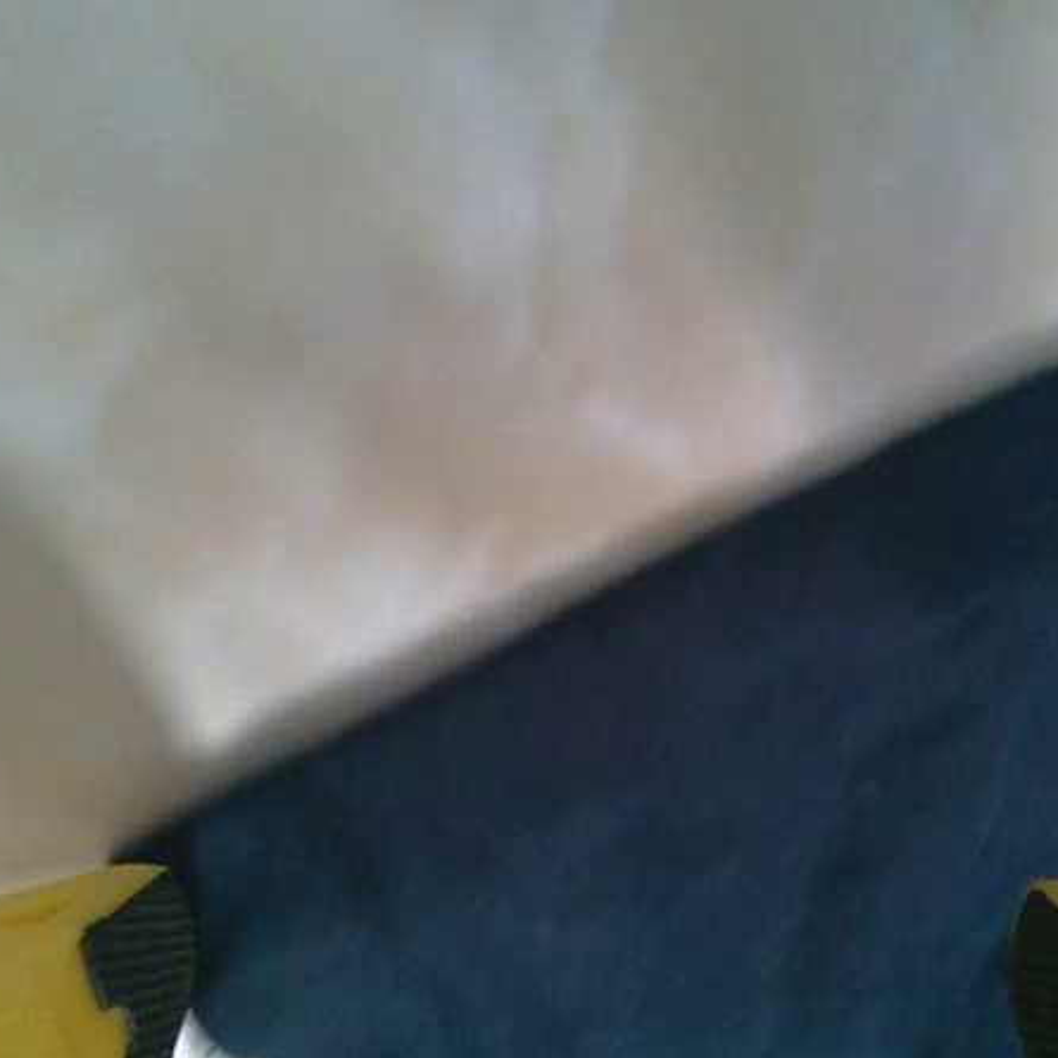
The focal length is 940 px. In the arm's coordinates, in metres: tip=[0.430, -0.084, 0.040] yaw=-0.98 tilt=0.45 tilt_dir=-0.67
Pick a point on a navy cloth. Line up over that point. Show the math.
Navy cloth: pixel (681, 873)
Going straight down, the gripper lands at: (519, 802)
Gap right in the picture ≈ 0.023 m
Gap up in the picture ≈ -0.016 m
Picture right, in the arm's axes = (cos(yaw), sin(yaw)) = (cos(-0.98), sin(-0.98)) = (0.557, -0.830)
Picture up, in the arm's axes = (-sin(yaw), cos(yaw)) = (0.830, 0.557)
Move = gap right · picture right + gap up · picture up = 0.023 · (0.557, -0.830) + (-0.016) · (0.830, 0.557) = (0.000, -0.028) m
Goal = tip + move = (0.430, -0.084) + (0.000, -0.028) = (0.430, -0.112) m
Length of the move = √(0.000² + (-0.028)²) = 0.028 m
Already lined up (within 0.02 m)? 0.028 ≥ 0.02, so no
